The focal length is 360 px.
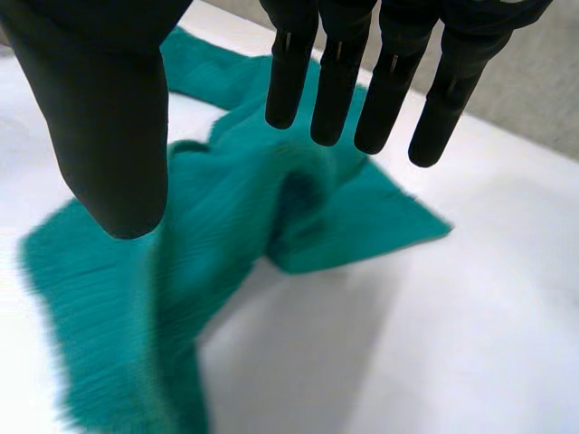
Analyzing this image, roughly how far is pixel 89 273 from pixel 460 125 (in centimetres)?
53.2

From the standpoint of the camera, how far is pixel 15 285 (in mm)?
178

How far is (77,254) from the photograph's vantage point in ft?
0.643

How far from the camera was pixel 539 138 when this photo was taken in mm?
565

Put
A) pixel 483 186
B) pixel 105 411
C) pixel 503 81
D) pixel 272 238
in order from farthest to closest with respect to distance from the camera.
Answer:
pixel 503 81
pixel 483 186
pixel 272 238
pixel 105 411

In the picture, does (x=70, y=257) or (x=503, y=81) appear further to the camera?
(x=503, y=81)

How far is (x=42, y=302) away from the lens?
0.175 metres

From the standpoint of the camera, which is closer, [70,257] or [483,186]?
[70,257]

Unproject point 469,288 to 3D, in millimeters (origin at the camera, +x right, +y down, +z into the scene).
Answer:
(130, 53, 252)

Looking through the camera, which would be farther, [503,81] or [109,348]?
[503,81]

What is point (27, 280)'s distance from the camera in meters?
0.182

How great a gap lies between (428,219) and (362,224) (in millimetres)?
69

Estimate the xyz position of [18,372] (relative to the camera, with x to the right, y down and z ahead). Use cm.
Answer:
(-11.3, 6.7, 14.9)

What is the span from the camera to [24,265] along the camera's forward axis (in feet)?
0.615

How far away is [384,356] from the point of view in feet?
0.635

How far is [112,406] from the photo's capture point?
0.475ft

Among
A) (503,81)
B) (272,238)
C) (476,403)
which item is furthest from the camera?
(503,81)

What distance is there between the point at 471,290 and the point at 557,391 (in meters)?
0.072

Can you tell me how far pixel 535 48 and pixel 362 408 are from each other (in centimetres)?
58.5

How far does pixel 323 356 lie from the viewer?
0.606 feet

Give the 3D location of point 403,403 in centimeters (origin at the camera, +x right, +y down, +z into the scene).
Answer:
(5.8, 9.4, 17.6)

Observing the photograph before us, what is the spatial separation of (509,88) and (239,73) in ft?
1.461

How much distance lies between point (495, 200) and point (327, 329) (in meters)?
0.269
